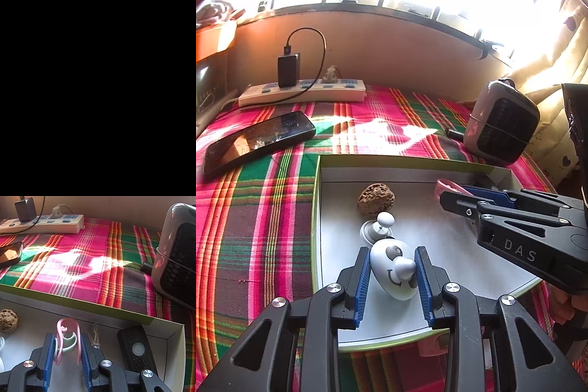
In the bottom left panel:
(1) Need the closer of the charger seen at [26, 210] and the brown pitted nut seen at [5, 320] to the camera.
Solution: The brown pitted nut.
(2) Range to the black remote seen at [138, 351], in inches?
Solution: 4.5 in.
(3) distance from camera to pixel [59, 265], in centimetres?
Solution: 21.4 cm.
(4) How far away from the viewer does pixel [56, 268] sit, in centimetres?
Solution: 20.9 cm.
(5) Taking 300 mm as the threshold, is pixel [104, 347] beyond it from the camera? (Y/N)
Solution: N.
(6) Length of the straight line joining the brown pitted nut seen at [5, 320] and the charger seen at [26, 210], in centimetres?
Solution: 30.4 cm.
